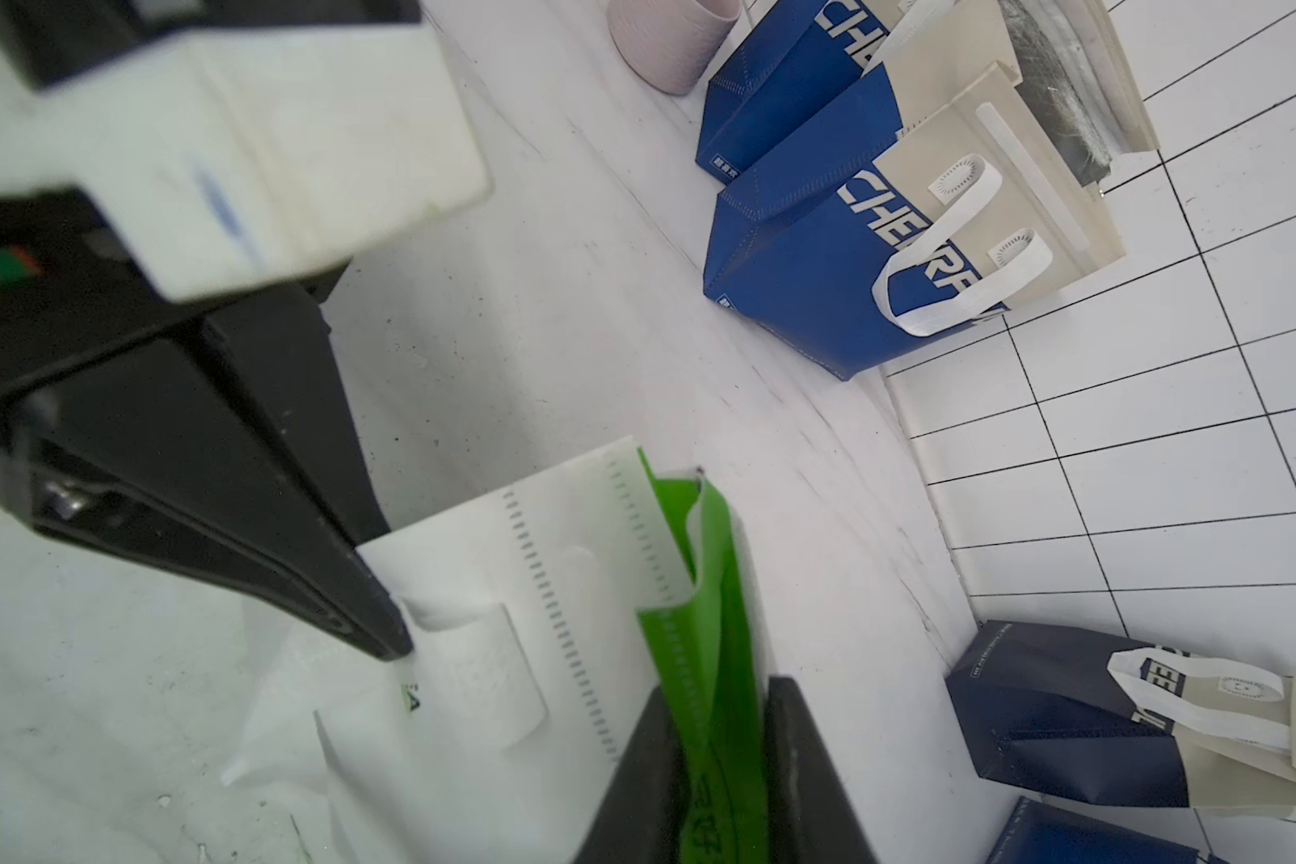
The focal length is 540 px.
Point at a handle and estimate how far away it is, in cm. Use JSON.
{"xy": [986, 292], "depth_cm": 41.8}
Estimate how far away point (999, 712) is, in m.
0.517
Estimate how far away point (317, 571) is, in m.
0.117
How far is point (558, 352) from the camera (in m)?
0.384
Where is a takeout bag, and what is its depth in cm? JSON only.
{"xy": [873, 238], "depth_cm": 40.0}
